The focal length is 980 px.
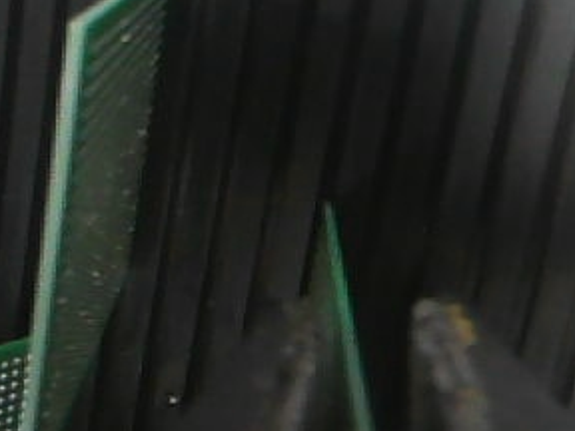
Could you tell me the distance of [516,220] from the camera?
16.0 centimetres

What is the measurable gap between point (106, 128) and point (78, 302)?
0.024 meters

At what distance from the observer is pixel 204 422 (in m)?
0.094

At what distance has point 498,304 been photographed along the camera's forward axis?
16.4 centimetres

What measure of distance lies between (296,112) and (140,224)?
0.039 meters

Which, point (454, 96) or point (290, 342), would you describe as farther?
point (454, 96)

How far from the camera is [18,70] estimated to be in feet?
0.623

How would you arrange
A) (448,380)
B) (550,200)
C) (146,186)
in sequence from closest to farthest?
1. (448,380)
2. (550,200)
3. (146,186)

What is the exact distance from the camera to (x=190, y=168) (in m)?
0.182

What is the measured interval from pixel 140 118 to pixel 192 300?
39 millimetres

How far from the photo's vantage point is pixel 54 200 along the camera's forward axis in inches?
4.20

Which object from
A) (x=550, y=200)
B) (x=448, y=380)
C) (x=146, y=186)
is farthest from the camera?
(x=146, y=186)

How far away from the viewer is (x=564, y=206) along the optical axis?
15.7 cm

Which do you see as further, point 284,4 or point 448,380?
point 284,4

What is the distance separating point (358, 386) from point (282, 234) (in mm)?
76

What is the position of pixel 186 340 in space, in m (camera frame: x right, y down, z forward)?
(-0.019, 0.024, 0.191)

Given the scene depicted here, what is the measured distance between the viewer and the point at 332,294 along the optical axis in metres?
0.132

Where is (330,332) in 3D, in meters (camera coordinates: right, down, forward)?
(0.005, 0.014, 0.118)

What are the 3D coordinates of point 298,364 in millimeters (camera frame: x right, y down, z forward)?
(1, 16, 109)

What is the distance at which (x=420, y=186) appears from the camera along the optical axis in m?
0.165

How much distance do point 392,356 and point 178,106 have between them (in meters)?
0.059
